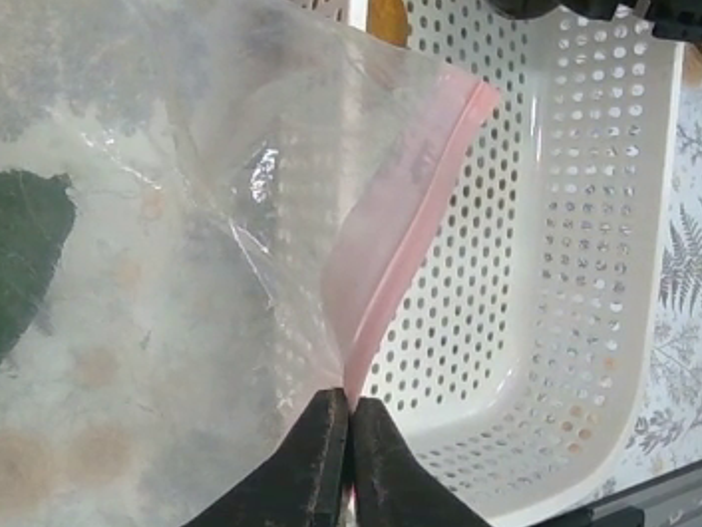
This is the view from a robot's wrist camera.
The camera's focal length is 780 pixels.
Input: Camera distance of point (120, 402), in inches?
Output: 13.7 inches.
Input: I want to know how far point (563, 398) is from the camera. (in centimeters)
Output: 48.5 centimeters.
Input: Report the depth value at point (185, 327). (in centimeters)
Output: 36.5 centimeters.
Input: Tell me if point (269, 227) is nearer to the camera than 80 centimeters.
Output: Yes.
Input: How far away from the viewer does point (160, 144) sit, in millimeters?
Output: 349 millimeters.
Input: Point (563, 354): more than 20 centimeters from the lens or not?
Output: Yes.
